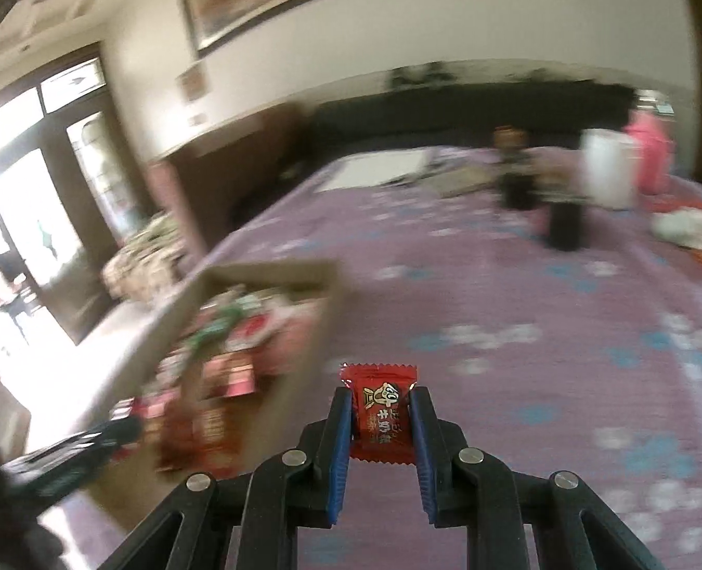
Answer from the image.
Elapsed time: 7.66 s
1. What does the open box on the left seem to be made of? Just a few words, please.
Probably cardboard
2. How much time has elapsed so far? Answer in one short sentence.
The elapsed time is 7.66 s.
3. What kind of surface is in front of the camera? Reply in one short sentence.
It is a table covered with a purple cloth that has a white and blue floral pattern.
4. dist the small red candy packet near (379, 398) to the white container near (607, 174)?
43.9 centimetres
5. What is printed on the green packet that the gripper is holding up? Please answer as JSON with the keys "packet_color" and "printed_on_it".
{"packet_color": "red, not green", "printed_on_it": "a pale yellowish graphic with white lettering below it"}
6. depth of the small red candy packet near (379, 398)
11.3 centimetres
